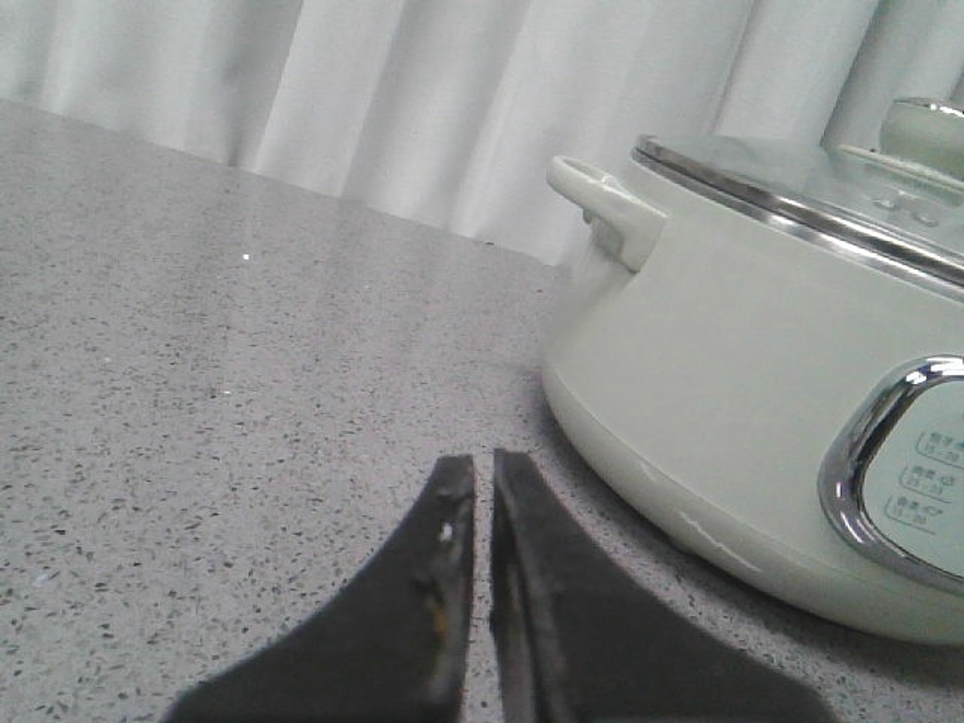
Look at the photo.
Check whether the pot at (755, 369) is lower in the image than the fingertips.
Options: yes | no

no

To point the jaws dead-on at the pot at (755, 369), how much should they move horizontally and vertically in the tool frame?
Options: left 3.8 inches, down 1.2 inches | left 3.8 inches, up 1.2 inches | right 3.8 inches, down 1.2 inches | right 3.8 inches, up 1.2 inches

right 3.8 inches, down 1.2 inches

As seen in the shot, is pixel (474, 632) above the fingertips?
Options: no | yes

no

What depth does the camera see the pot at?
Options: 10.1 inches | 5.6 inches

10.1 inches

